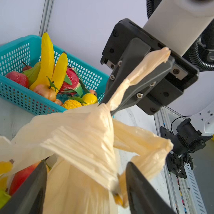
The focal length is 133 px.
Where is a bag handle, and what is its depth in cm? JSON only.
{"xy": [155, 57], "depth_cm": 11.1}
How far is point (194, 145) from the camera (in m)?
0.444
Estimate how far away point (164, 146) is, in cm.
9.8
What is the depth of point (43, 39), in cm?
37.3
